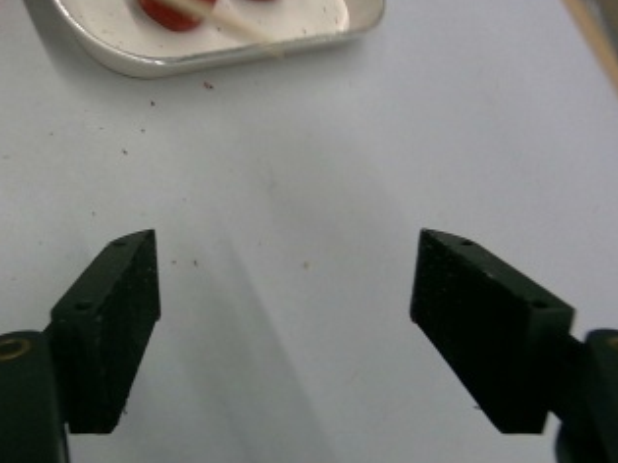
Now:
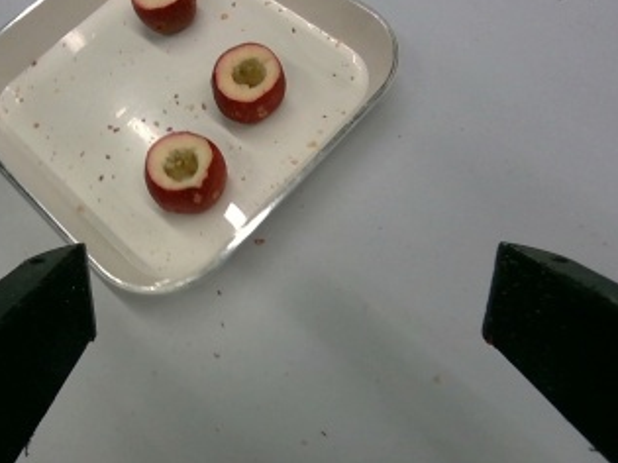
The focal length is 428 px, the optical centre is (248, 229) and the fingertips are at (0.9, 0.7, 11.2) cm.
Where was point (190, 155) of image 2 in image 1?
out of view
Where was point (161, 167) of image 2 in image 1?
out of view
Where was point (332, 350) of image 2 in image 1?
[232, 201]
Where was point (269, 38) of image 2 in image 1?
out of view
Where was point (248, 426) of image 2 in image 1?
[126, 225]
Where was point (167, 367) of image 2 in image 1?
[68, 135]
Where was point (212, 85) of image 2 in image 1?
out of view
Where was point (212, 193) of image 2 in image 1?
[188, 22]
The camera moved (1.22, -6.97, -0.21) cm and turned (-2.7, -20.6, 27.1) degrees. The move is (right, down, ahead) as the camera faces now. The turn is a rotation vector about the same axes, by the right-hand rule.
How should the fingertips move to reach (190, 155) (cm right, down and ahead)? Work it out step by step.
Same point in image 1: out of view, so can't triangulate
Depth ≈ 16.1 cm
Right of the camera = (x - centre x) * depth / focal length = (190 - 248) * 16.1 / 428 = -2.2 cm
Down from the camera = (y - centre y) * depth / focal length = (155 - 229) * 16.1 / 428 = -2.8 cm
From the fingertips = (right, down, depth) - fingertips = (-2.2, -2.8, 16.1) - (0.9, 0.7, 11.2) = (-3.1, -3.5, 4.9) cm
Would the fingertips close on that exact spot? no
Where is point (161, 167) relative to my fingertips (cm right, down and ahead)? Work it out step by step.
Same point in image 1: out of view, so can't triangulate
Depth ≈ 15.7 cm
Right of the camera = (x - centre x) * depth / focal length = (161 - 248) * 15.7 / 428 = -3.2 cm
Down from the camera = (y - centre y) * depth / focal length = (167 - 229) * 15.7 / 428 = -2.3 cm
From the fingertips = (right, down, depth) - fingertips = (-3.2, -2.3, 15.7) - (0.9, 0.7, 11.2) = (-4.1, -3.0, 4.5) cm
Would the fingertips close on that exact spot? no
